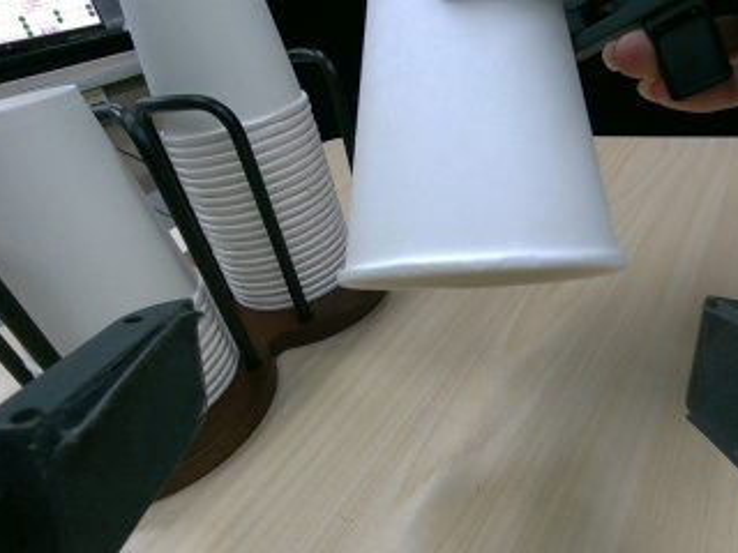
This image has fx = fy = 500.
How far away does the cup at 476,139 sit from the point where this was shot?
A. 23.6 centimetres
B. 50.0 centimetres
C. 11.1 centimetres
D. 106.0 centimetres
C

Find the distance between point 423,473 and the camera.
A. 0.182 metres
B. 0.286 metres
A

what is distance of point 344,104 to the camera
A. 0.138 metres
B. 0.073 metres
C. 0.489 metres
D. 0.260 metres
D

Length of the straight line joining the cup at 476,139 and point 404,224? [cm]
2.5 centimetres

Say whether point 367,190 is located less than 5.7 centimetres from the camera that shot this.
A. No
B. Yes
A

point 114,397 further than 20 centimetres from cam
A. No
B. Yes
A

